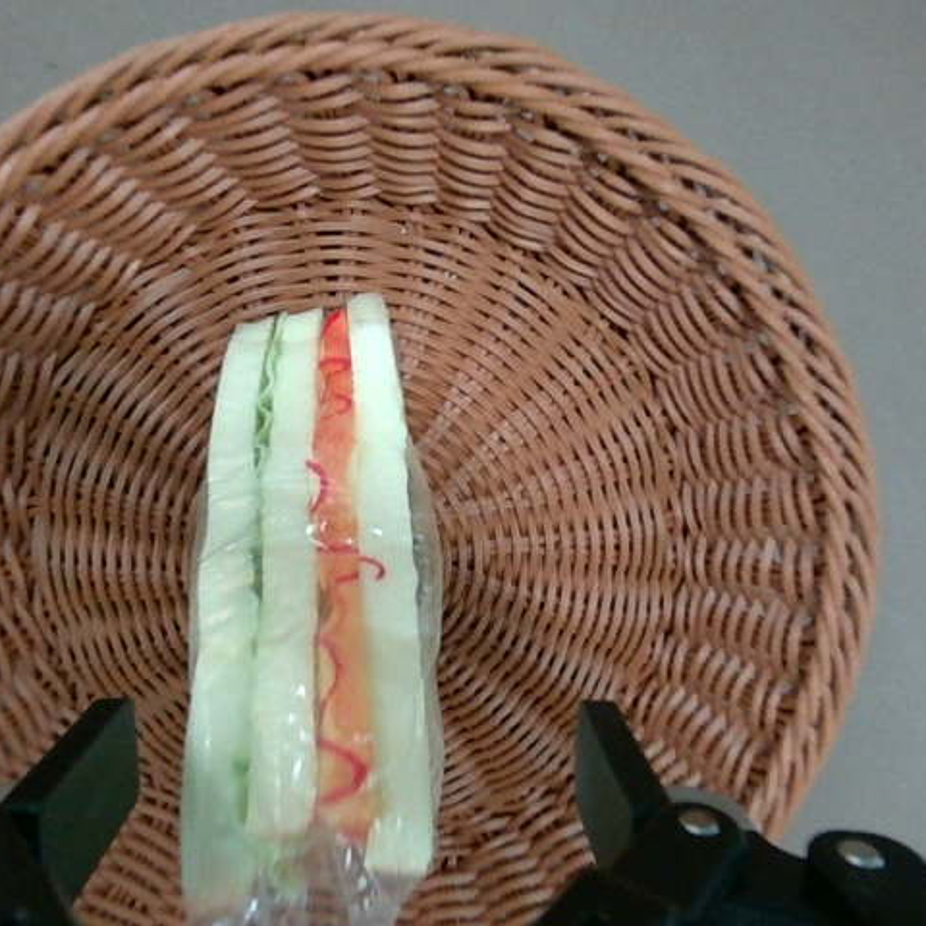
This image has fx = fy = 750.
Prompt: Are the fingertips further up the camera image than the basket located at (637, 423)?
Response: No.

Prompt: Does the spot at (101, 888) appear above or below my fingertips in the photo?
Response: In the photo, the spot at (101, 888) is below the fingertips.

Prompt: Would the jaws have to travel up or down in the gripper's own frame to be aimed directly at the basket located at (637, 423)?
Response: In the gripper's own frame, the vertical direction toward the basket located at (637, 423) is up.

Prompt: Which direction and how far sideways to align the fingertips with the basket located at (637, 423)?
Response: Seen from the wrist camera, the basket located at (637, 423) is offset from the fingertips by 84 millimetres to the right.

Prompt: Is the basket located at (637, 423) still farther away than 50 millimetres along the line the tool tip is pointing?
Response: Yes.

